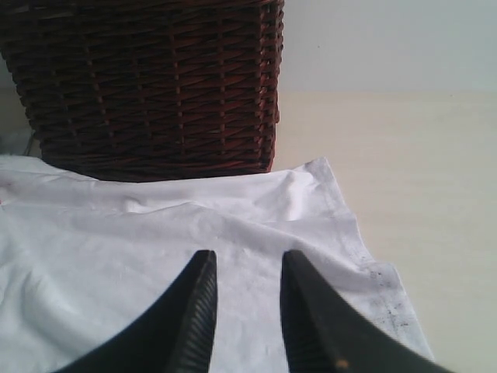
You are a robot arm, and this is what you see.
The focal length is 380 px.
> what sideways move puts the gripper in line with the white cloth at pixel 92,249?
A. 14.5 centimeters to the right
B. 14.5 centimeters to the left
B
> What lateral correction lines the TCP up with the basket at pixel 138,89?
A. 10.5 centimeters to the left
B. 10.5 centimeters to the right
A
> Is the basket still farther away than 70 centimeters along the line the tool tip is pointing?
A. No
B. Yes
A
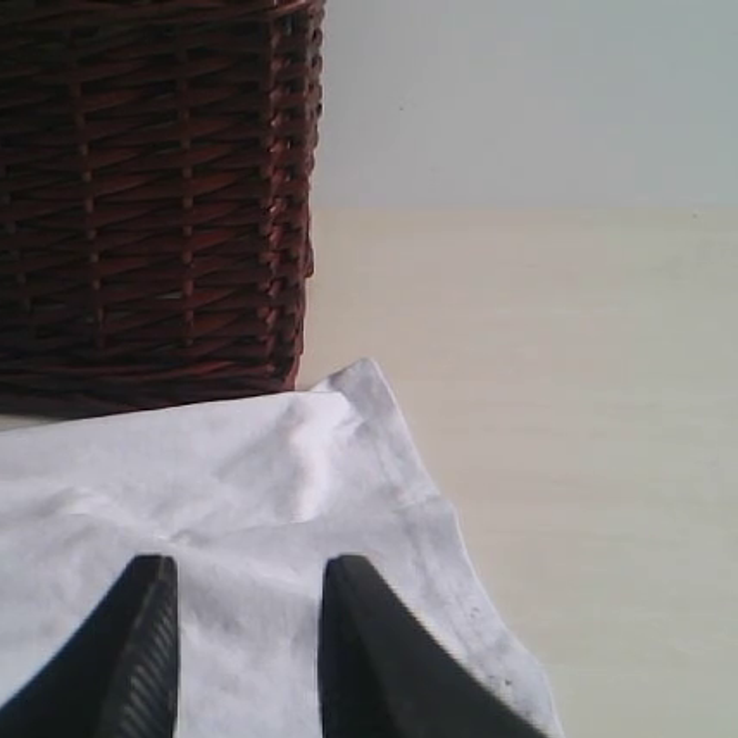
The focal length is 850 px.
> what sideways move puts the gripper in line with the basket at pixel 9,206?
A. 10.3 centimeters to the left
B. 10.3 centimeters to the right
A
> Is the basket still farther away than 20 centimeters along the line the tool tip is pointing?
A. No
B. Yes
B
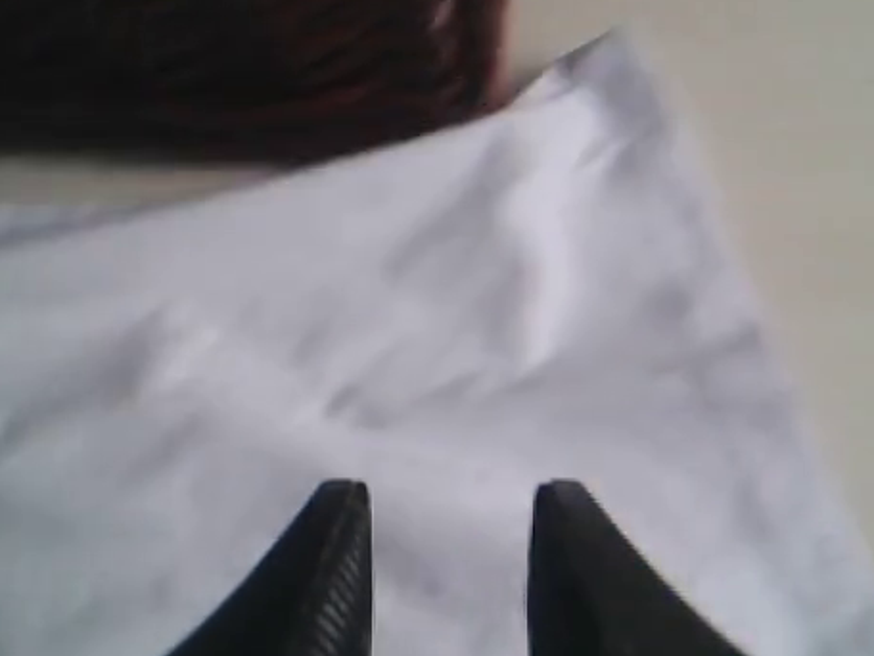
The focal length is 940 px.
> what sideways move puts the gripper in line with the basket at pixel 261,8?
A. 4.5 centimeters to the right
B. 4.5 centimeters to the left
B
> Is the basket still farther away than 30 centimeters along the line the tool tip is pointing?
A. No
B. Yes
A
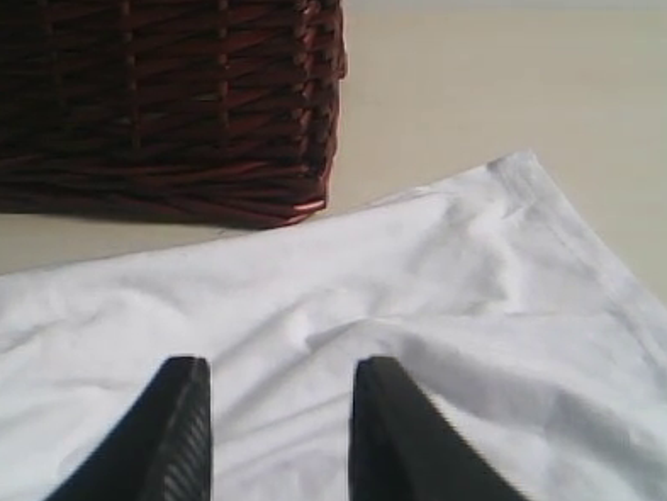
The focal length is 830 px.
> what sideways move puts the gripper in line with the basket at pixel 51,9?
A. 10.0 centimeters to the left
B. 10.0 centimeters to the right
A
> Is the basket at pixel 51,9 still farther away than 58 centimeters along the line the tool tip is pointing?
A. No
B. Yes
A
